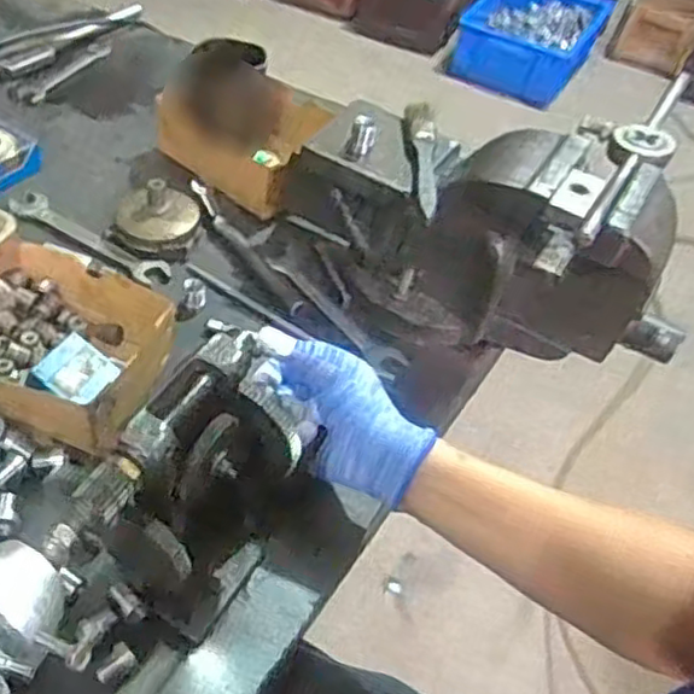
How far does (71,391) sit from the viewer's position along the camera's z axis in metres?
0.56

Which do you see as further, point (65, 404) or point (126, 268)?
point (126, 268)

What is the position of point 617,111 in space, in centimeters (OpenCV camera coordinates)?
(79.6, -70.2, 268.9)

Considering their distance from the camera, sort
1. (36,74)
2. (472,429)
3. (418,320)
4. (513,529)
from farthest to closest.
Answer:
1. (472,429)
2. (36,74)
3. (418,320)
4. (513,529)

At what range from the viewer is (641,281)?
625 millimetres

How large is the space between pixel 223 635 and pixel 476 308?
1.168 feet

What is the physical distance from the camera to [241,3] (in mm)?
2677

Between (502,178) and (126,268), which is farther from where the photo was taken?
(126,268)

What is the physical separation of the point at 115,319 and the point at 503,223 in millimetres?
308

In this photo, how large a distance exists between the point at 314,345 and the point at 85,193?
37.5cm

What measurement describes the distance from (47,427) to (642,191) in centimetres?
46.2

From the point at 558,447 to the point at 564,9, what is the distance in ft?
5.26

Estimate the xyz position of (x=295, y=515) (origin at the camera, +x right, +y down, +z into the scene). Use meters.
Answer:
(-0.038, 0.120, 0.555)

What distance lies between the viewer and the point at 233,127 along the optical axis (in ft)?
2.67

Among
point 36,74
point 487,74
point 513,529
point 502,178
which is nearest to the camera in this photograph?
point 513,529

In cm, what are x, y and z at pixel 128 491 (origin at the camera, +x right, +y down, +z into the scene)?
(-9.9, 6.5, 34.5)

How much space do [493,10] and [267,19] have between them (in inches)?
27.82

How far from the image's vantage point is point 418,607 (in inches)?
46.41

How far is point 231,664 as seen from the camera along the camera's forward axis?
0.46m

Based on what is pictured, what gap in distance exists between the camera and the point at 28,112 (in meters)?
0.83

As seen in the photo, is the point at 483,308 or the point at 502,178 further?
the point at 483,308

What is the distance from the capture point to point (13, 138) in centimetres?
76.5

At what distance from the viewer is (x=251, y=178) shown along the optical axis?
2.500 ft
